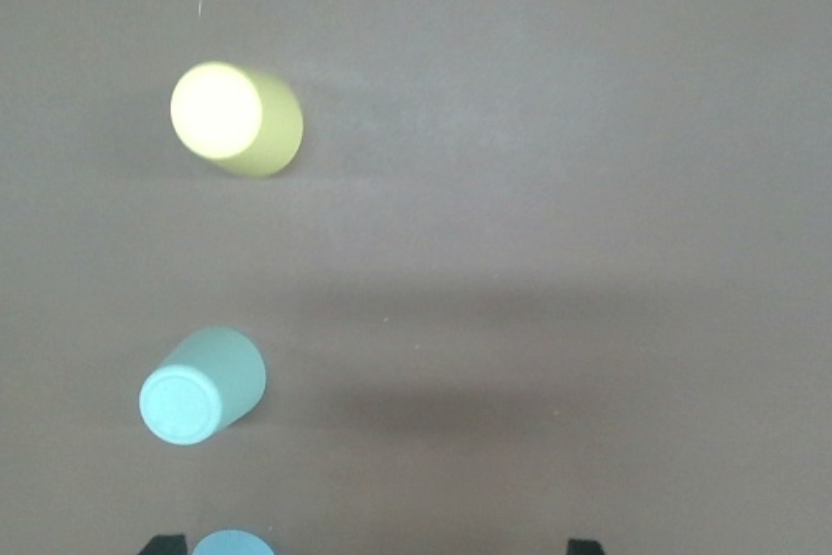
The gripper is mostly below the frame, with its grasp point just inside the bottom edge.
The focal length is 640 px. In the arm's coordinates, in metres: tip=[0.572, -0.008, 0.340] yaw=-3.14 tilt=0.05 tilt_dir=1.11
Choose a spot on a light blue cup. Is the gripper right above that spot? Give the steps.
Light blue cup: pixel (211, 380)
Spot straight below the gripper: (417, 328)
Error right in the picture ~ -0.136 m
Error up in the picture ~ -0.021 m
Picture right, in the arm's axes = (cos(yaw), sin(yaw)) = (cos(-3.14), sin(-3.14)) = (-1.000, -0.002)
Picture up, in the arm's axes = (-sin(yaw), cos(yaw)) = (0.002, -1.000)
Move = error right * picture right + error up * picture up = -0.136 * (-1.000, -0.002) + (-0.021) * (0.002, -1.000) = (0.136, 0.021) m
Target = tip + move = (0.572, -0.008) + (0.136, 0.021) = (0.708, 0.013) m
Distance to move = sqrt(0.136**2 + 0.021**2) = 0.138 m
Lined up (within 0.02 m)? 0.138 >= 0.02, so no
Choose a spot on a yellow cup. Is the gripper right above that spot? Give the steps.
Yellow cup: pixel (236, 118)
Spot straight below the gripper: (417, 328)
Error right in the picture ~ -0.107 m
Error up in the picture ~ 0.146 m
Picture right, in the arm's axes = (cos(yaw), sin(yaw)) = (cos(-3.14), sin(-3.14)) = (-1.000, -0.002)
Picture up, in the arm's axes = (-sin(yaw), cos(yaw)) = (0.002, -1.000)
Move = error right * picture right + error up * picture up = -0.107 * (-1.000, -0.002) + 0.146 * (0.002, -1.000) = (0.107, -0.146) m
Target = tip + move = (0.572, -0.008) + (0.107, -0.146) = (0.679, -0.154) m
Distance to move = sqrt(0.107**2 + (-0.146)**2) = 0.181 m
Lined up (within 0.02 m)? 0.181 >= 0.02, so no
